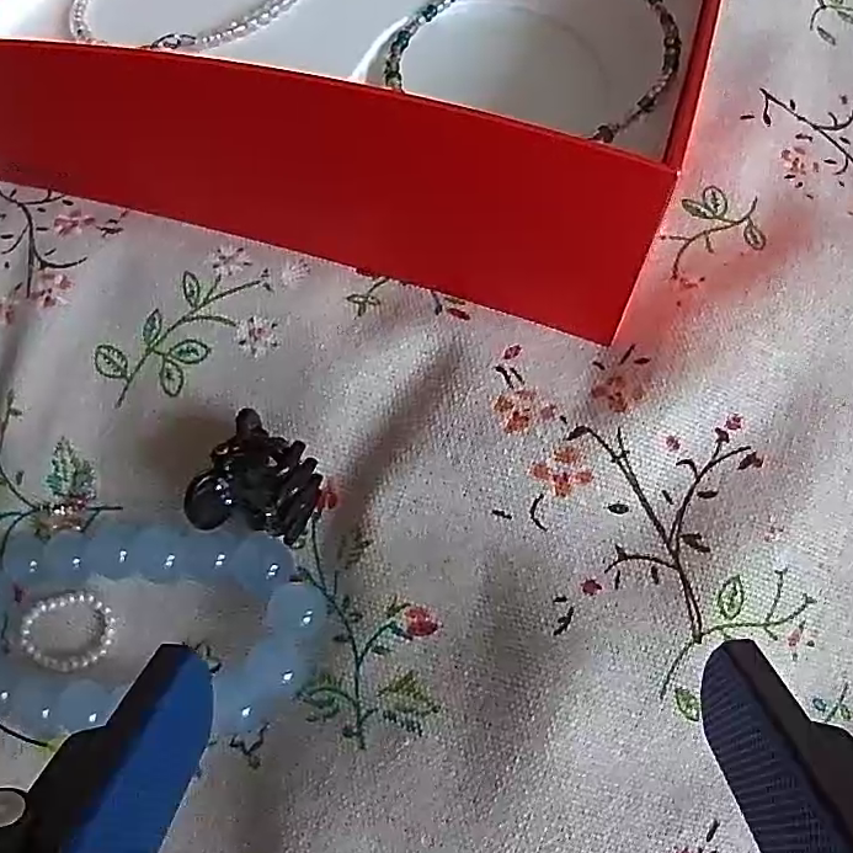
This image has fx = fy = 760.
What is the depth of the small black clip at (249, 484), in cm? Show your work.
Physical span ≈ 2.2 cm
Edge pixels: (211, 459), (307, 523)
Apparent span = √((307 - 211)² + (523 - 459)²) = 115 px
Distance from the camera = focal length × physical span / apparent span = 760 × 2.2 / 115 = 14.5 cm
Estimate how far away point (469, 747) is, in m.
0.129
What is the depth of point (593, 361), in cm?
15.3
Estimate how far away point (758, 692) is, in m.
0.091
